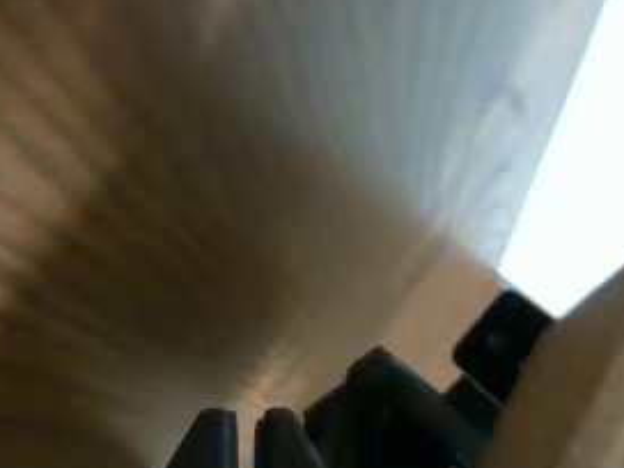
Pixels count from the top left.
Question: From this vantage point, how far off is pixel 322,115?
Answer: About 7.5 inches

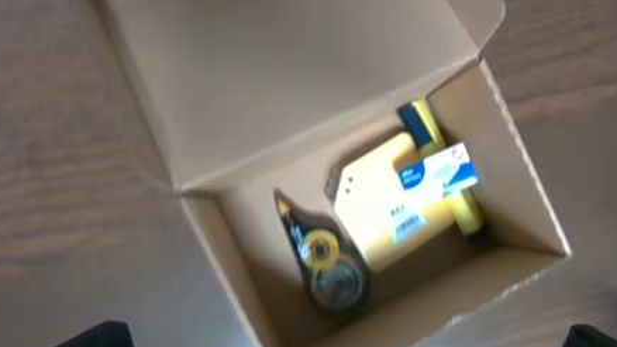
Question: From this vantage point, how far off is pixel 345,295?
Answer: About 13.2 inches

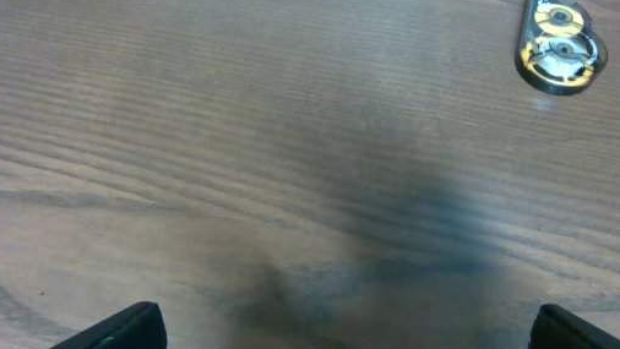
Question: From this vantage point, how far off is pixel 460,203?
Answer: About 7.4 inches

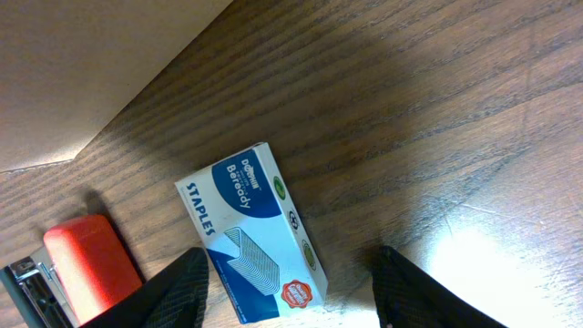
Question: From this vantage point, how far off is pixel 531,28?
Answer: About 3.1 inches

